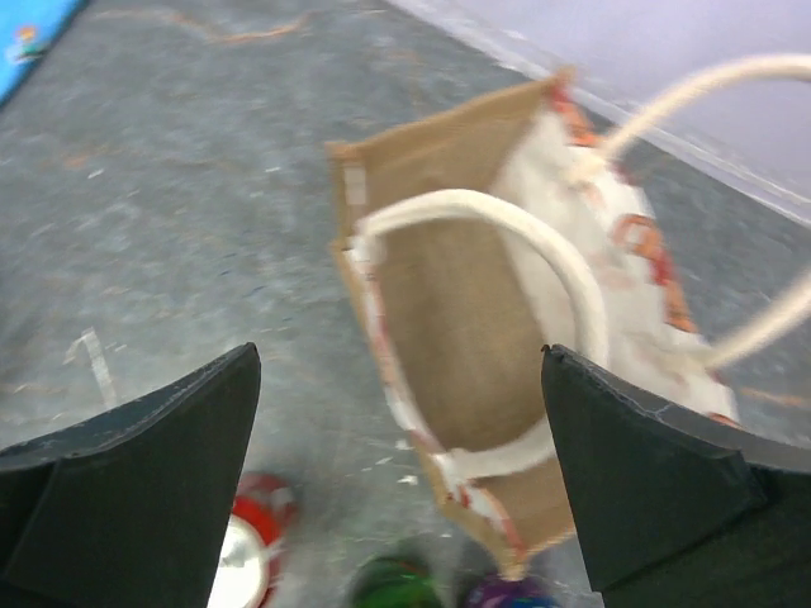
How far in the gripper's pointing direction does the white handle at (790,309) lie beyond the fingertips? Tell me briefly.
Answer: Still 38 millimeters.
What's the depth to the silver lid? Tell me briefly.
Answer: Roughly 226 millimeters.
What's the range from the camera to the red can? Tell me briefly.
Answer: Maybe 250 millimeters.
you're the gripper. is the green bottle less than 110 millimeters from your fingertips? True or false?
Answer: False
What is the current distance between the fingertips and the canvas bag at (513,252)? Tell me briefly.
Answer: approx 260 millimeters
does the gripper need to shift right to line up with the red can
True or false?
Answer: False
